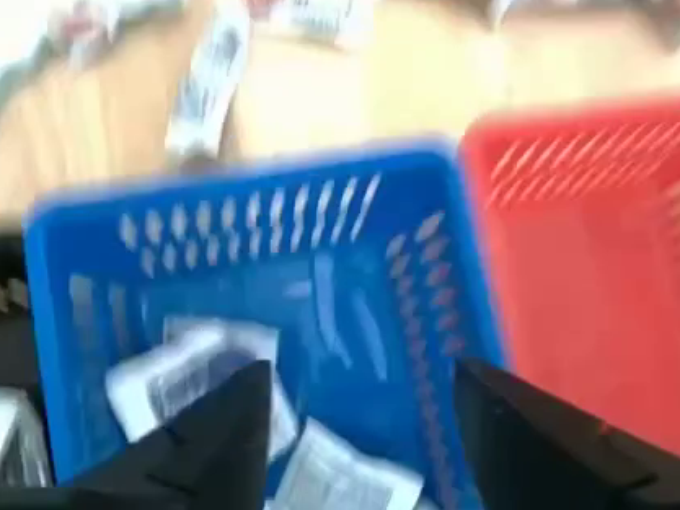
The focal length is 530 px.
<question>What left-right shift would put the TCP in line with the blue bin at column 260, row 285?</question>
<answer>28 mm left</answer>
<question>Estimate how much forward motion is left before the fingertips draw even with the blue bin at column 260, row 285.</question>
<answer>approximately 77 mm</answer>
